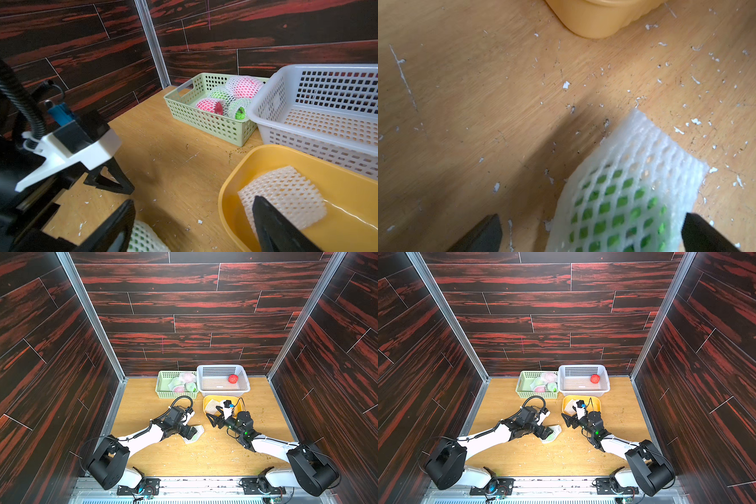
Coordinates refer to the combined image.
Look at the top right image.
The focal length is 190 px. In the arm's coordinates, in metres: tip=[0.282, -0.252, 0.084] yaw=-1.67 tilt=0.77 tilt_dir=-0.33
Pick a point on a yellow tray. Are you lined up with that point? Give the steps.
Yellow tray: pixel (589, 14)
Where the gripper would land if lowered vertically: (569, 203)
Offset right in the image: about 0.007 m
Offset up in the image: about 0.140 m
Image right, in the arm's axes = (cos(yaw), sin(yaw)) = (cos(-1.67), sin(-1.67)) = (-0.099, -0.995)
Image up, in the arm's axes = (-sin(yaw), cos(yaw)) = (0.995, -0.099)
Move = offset right * image right + offset up * image up = 0.007 * (-0.099, -0.995) + 0.140 * (0.995, -0.099) = (0.139, -0.021) m
Goal = tip + move = (0.282, -0.252) + (0.139, -0.021) = (0.421, -0.273) m
Length of the move = sqrt(0.139^2 + (-0.021)^2) = 0.141 m
Lined up (within 0.02 m)? 0.141 >= 0.02, so no
